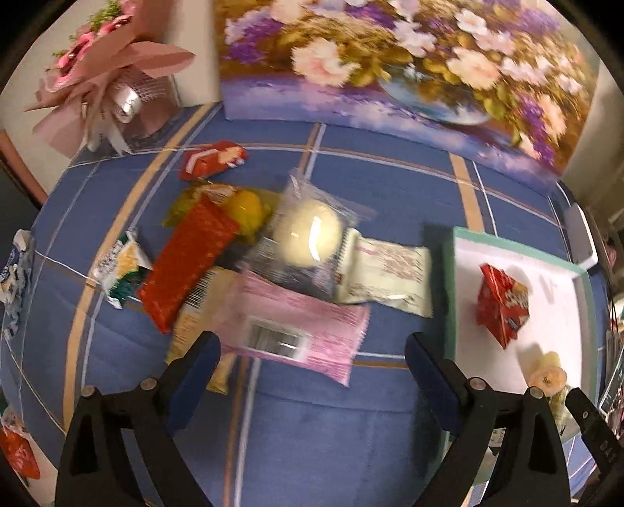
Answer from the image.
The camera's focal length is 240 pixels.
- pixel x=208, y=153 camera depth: 9 in
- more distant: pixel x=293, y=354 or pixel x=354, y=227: pixel x=354, y=227
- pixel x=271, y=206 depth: 8 in
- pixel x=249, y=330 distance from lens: 5 in
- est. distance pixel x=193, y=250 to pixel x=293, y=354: 5 in
